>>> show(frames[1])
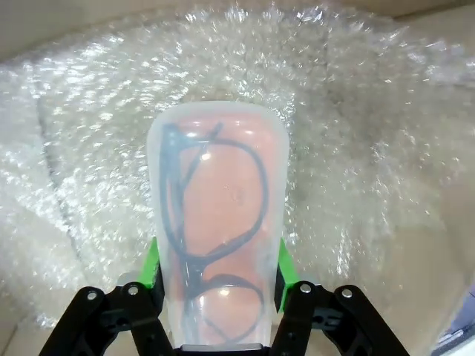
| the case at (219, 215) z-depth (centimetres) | 11.7 |
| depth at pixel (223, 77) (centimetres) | 12.9 |
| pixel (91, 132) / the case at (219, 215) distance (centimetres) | 8.9 |
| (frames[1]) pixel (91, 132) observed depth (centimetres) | 13.6 |
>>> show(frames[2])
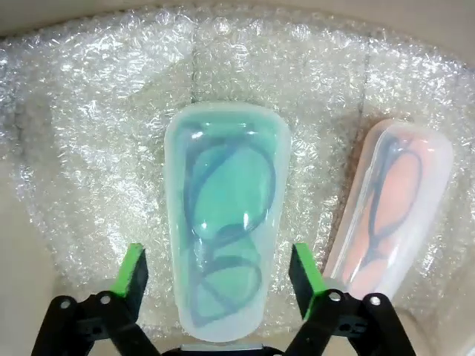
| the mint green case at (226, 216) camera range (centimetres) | 13.7 |
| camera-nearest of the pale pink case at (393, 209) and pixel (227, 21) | pixel (227, 21) |
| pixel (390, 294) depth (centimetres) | 18.4 |
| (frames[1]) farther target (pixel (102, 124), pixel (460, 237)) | pixel (102, 124) |
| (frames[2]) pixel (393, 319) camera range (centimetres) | 7.7 |
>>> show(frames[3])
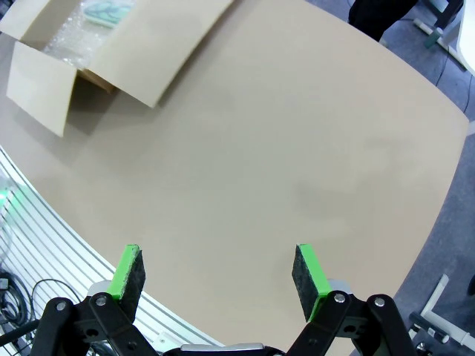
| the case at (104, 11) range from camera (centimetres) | 40.8 |
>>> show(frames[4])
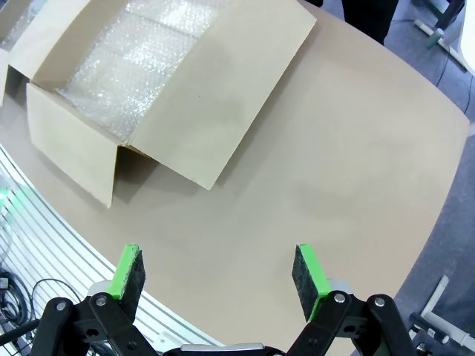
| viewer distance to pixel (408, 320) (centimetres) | 116.9 |
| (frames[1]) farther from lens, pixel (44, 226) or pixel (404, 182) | pixel (44, 226) |
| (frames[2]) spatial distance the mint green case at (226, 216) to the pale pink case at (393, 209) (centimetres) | 10.1 |
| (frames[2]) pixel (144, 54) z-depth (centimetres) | 11.7 |
